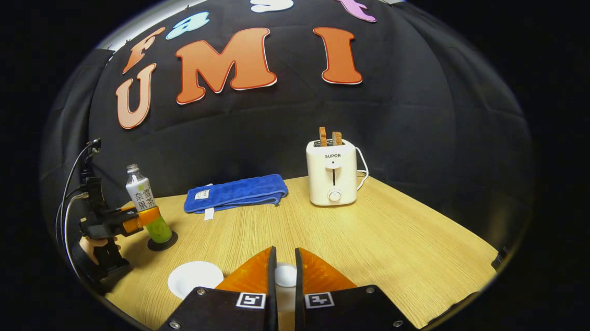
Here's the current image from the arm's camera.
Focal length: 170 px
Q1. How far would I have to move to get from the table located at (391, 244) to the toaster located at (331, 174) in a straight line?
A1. About 23.1 cm, straight-line.

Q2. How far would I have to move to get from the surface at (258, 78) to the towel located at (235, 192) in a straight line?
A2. About 47.0 cm, straight-line.

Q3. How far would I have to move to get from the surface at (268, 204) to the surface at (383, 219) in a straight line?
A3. About 32.8 cm, straight-line.

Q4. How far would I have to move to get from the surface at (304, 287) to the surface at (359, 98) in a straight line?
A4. About 69.3 cm, straight-line.

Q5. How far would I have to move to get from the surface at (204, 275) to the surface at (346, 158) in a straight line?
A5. About 38.3 cm, straight-line.

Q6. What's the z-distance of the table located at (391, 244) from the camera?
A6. The depth is 22.7 cm.

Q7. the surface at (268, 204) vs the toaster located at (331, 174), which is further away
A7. My answer is the surface at (268, 204).

